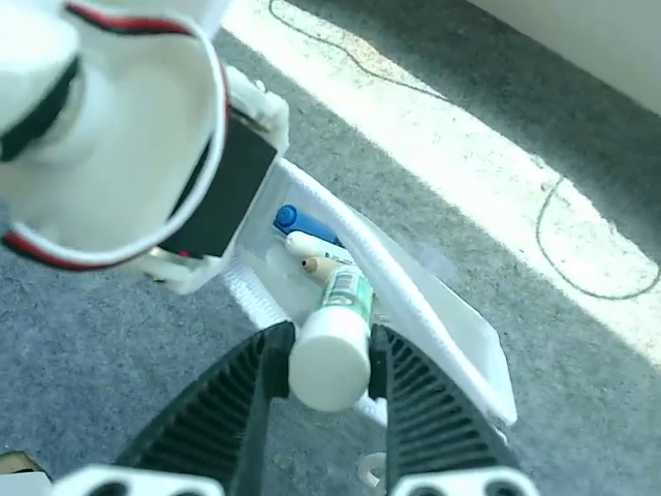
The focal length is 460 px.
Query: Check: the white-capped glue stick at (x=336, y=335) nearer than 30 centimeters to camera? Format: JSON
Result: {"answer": true}
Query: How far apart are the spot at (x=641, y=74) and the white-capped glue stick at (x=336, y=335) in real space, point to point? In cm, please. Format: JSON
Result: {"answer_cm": 40.4}
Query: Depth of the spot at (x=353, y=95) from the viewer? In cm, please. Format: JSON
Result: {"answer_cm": 40.1}
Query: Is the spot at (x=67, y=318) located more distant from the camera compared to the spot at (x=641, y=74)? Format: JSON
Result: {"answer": false}
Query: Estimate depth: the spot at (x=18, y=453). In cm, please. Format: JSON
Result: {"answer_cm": 28.3}
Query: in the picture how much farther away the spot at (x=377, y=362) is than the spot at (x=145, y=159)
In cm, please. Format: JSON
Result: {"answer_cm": 2.8}
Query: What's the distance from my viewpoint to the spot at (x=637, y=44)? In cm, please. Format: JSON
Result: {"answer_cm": 37.2}
